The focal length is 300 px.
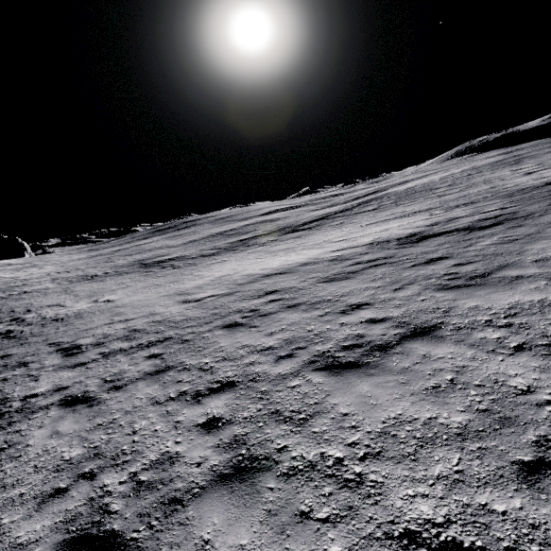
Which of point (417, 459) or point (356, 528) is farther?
point (417, 459)

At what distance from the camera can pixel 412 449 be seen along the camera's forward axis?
342cm

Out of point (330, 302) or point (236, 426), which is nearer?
point (236, 426)

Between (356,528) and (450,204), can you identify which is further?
(450,204)

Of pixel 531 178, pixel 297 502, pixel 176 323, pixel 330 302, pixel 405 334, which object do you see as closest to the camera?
pixel 297 502

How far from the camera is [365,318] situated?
710 cm

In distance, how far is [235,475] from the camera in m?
3.66

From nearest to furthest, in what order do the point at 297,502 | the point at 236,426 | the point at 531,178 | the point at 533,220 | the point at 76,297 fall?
the point at 297,502
the point at 236,426
the point at 533,220
the point at 531,178
the point at 76,297

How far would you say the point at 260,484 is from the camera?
3457 mm

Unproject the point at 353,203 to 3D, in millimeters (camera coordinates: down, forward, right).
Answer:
(-8108, 34975, 8902)

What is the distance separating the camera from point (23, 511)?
12.9 feet

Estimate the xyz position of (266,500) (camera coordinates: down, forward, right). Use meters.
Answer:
(2.49, 3.24, -0.11)

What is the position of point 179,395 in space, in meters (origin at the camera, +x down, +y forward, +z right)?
(2.36, 5.82, -1.90)

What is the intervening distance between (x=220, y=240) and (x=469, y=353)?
33.7 metres

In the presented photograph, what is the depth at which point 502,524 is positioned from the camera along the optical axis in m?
2.52

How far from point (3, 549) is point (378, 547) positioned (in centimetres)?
432

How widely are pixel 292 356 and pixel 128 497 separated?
3.52 m

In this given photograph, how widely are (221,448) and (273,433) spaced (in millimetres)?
761

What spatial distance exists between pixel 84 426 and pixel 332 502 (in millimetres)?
4929

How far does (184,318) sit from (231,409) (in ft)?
20.6

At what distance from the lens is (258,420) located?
4.56m

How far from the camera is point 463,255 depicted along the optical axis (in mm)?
9779

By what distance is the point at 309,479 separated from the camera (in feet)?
11.0
